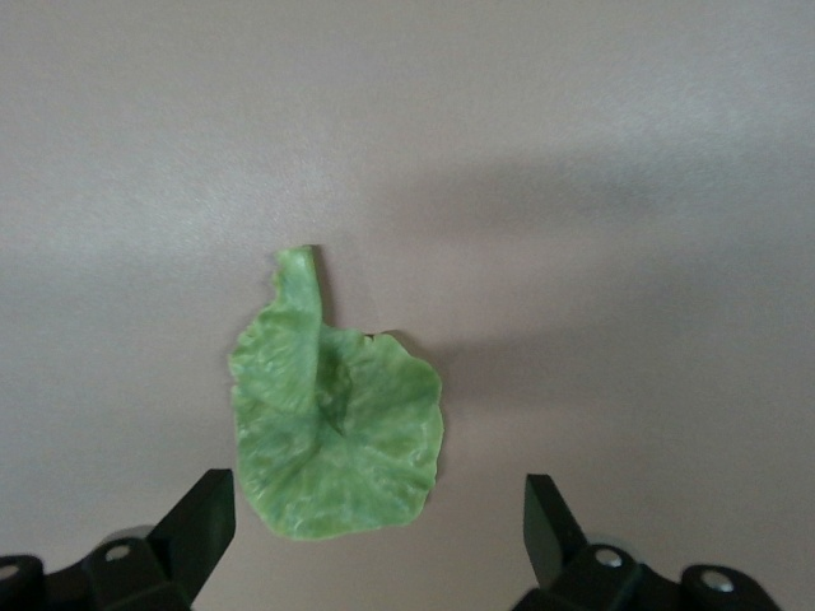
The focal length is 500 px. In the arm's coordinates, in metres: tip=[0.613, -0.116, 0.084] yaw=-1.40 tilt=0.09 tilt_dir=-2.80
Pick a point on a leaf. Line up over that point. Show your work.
Leaf: pixel (338, 414)
Going straight down, the gripper lands at: (387, 410)
Offset right in the picture ≈ -0.025 m
Offset up in the picture ≈ -0.002 m
Picture right, in the arm's axes = (cos(yaw), sin(yaw)) = (cos(-1.40), sin(-1.40)) = (0.170, -0.985)
Picture up, in the arm's axes = (-sin(yaw), cos(yaw)) = (0.985, 0.170)
Move = offset right × picture right + offset up × picture up = -0.025 × (0.170, -0.985) + (-0.002) × (0.985, 0.170) = (-0.006, 0.024) m
New position = tip + move = (0.613, -0.116) + (-0.006, 0.024) = (0.607, -0.092) m
Length of the move = √((-0.006)² + 0.024²) = 0.025 m
Lined up before the move (within 0.02 m)? 0.025 ≥ 0.02, so no
